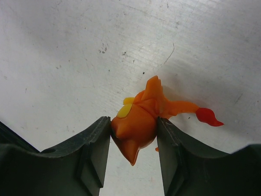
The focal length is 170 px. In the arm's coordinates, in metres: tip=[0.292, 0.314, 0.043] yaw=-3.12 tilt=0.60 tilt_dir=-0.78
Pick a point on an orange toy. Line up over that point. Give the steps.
Orange toy: at (137, 122)
Where the gripper would land: (131, 113)
Gap right in the picture ≈ 0.012 m
Gap up in the picture ≈ 0.003 m
Picture right, in the arm's axes = (cos(yaw), sin(yaw)) = (cos(-3.12), sin(-3.12)) = (-1.000, -0.022)
Picture up, in the arm's axes = (-sin(yaw), cos(yaw)) = (0.022, -1.000)
Move = gap right × picture right + gap up × picture up = 0.012 × (-1.000, -0.022) + 0.003 × (0.022, -1.000) = (-0.012, -0.003) m
Goal = tip + move = (0.292, 0.314) + (-0.012, -0.003) = (0.280, 0.311) m
Length of the move = √((-0.012)² + (-0.003)²) = 0.012 m
Lined up to begin with (within 0.02 m)? 0.012 < 0.02, so yes
